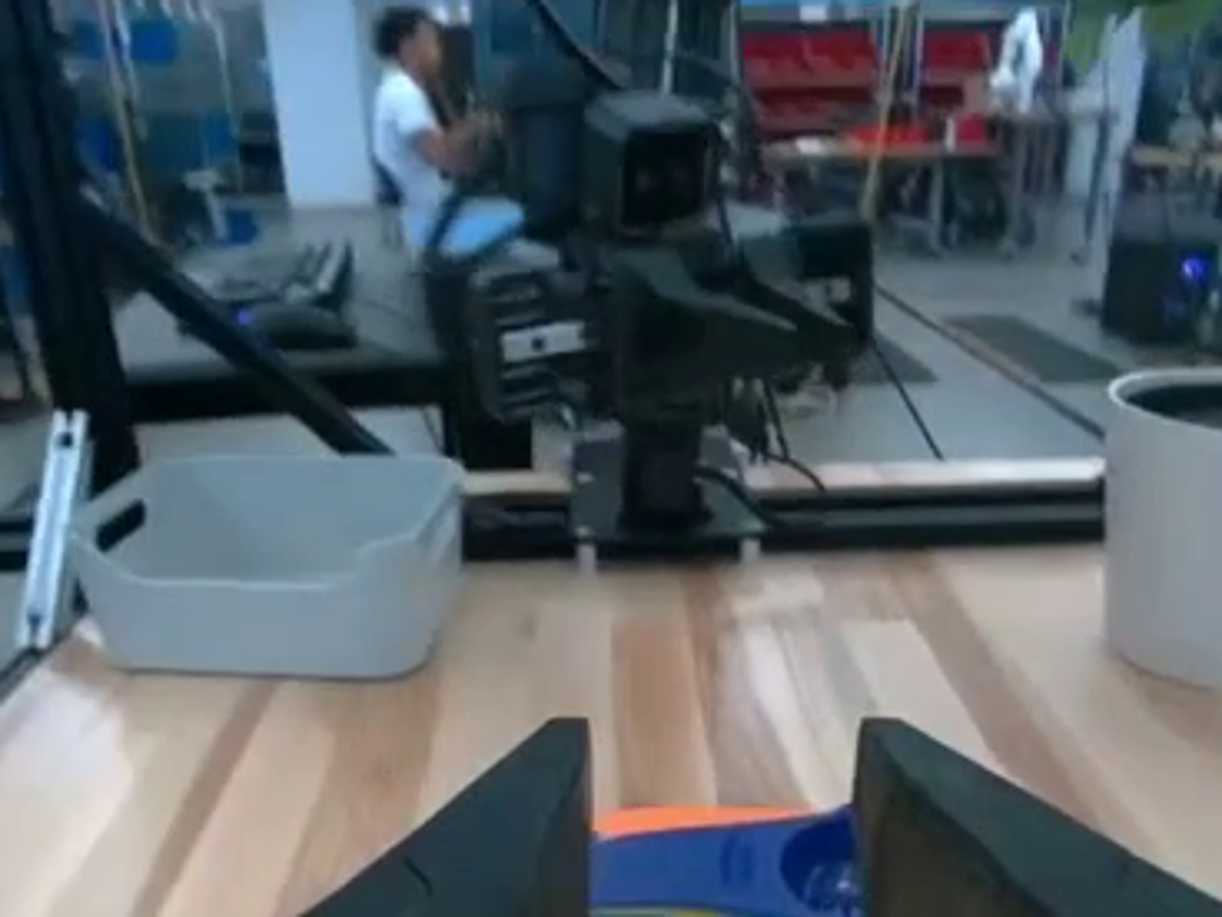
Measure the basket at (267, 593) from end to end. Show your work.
True size ≈ 20.0 cm
Edges: (74, 566), (459, 566)
Apparent size = 459 - 74 = 385 px
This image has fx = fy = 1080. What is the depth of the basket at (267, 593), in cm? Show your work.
Distance = focal length · true size / apparent size = 1080 · 20.0 / 385 = 56.1 cm
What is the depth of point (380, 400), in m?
1.01
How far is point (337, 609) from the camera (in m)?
0.55
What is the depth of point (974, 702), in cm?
54.3
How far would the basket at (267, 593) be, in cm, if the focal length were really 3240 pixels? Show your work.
Distance = focal length · true size / apparent size = 3240 · 20.0 / 385 = 168.3 cm
